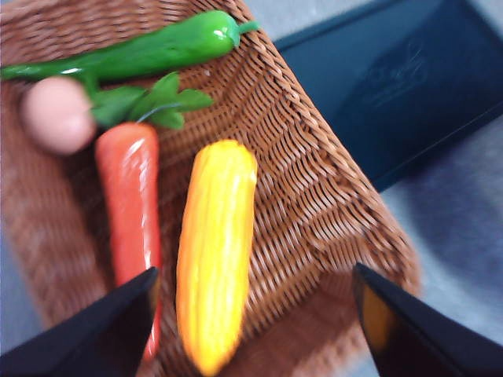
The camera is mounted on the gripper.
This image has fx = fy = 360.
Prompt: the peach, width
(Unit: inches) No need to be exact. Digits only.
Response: 2

